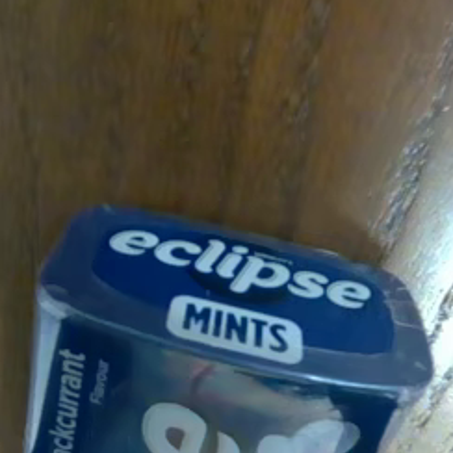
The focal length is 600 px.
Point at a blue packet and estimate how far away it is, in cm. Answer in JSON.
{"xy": [231, 364], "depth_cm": 5.5}
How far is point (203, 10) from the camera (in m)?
0.060
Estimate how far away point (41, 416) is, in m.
0.065
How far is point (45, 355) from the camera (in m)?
0.061
